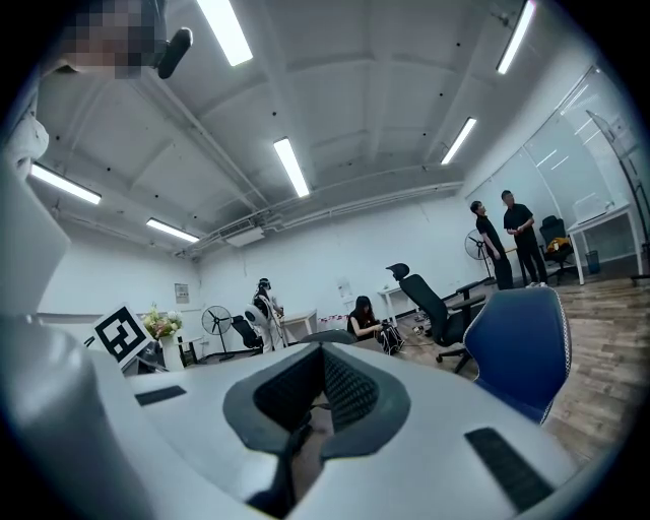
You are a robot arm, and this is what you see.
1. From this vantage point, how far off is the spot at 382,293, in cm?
About 288.6 centimeters.
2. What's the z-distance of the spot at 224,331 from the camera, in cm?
About 329.3 centimeters.
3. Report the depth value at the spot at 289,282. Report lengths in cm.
About 343.1 centimeters.
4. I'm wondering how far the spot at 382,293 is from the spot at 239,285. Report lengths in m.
About 3.383 meters.
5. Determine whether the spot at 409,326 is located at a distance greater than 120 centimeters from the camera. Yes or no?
Yes.
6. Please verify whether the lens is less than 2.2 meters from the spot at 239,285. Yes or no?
No.
